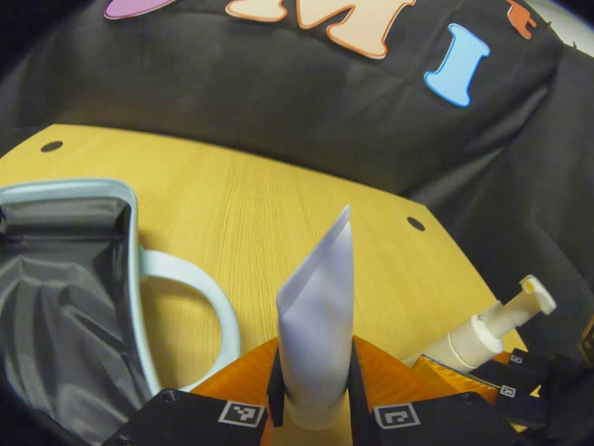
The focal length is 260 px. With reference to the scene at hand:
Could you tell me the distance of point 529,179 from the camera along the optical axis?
0.49 metres

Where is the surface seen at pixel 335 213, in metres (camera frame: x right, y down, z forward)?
(0.069, -0.020, 0.455)

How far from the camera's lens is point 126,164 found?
1.161 ft

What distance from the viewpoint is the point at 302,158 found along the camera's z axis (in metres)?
0.56

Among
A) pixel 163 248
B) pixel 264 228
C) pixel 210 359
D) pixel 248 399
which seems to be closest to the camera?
pixel 248 399

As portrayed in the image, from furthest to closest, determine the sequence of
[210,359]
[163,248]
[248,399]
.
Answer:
[163,248] → [210,359] → [248,399]

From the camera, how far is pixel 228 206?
36.1 cm

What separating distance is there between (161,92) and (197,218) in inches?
13.52

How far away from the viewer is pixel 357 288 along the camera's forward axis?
310 millimetres

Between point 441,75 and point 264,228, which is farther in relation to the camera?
point 441,75

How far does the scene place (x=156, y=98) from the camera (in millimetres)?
403

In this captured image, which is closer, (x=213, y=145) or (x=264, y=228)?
(x=264, y=228)

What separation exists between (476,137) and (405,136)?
0.25 meters

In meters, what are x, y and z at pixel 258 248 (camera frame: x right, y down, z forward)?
(-0.048, 0.035, 0.310)

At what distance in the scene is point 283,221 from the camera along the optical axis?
0.38 metres

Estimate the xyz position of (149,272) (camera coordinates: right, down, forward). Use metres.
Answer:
(-0.122, 0.043, 0.177)

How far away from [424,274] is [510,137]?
0.65 metres

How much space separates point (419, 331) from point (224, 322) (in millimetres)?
254

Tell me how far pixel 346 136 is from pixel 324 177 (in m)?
0.12

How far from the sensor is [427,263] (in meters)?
0.43

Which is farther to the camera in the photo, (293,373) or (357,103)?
(357,103)

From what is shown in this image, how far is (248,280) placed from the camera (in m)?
0.26

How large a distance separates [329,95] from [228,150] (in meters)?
0.25
